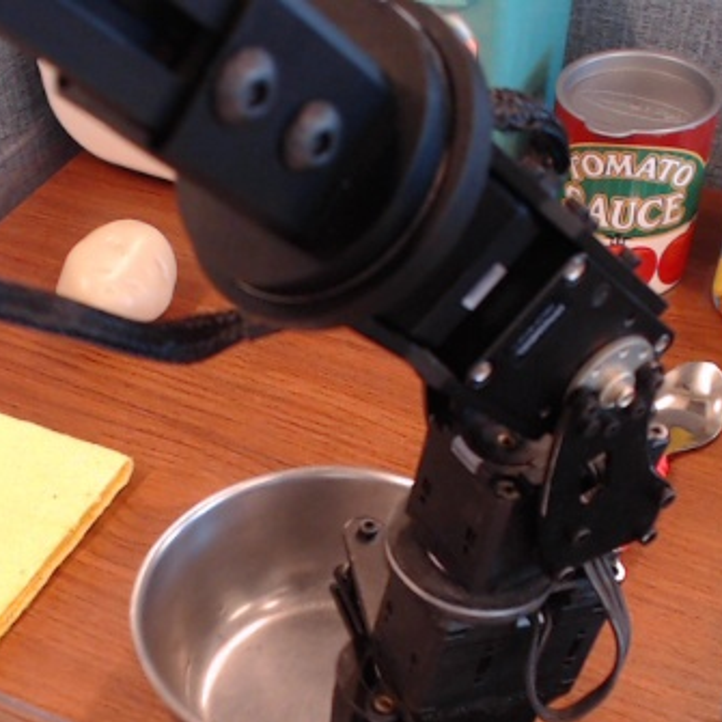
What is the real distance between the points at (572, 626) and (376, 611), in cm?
5.2
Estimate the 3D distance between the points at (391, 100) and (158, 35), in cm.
3.5
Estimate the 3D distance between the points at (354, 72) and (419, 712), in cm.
18.2
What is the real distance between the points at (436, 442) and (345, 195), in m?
0.10
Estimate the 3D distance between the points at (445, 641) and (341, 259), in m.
0.14
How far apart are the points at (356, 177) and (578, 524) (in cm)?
11.2
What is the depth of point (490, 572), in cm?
27.3
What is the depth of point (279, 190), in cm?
16.4
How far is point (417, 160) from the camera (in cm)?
16.7
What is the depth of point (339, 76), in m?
0.16
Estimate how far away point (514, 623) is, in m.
0.29
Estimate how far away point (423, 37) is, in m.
0.17
